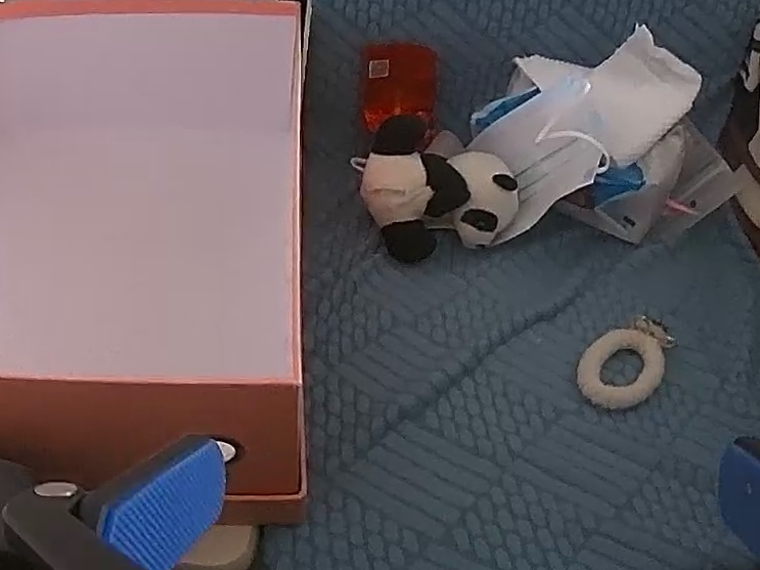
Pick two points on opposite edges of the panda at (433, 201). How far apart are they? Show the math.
Physical size: about 10.2 cm
Edge pixels: (363, 166), (498, 234)
Apparent size = sqrt((498 - 363)^2 + (234 - 166)^2) = 151 px
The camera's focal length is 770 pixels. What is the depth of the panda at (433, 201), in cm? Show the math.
Depth = focal length * physical size / apparent size = 770 * 10.2 / 151 = 52.0 cm
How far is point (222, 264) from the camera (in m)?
0.48
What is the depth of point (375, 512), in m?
0.39
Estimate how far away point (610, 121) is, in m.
0.54
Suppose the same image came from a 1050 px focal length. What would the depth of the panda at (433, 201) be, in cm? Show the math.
Depth = focal length * physical size / apparent size = 1050 * 10.2 / 151 = 70.9 cm
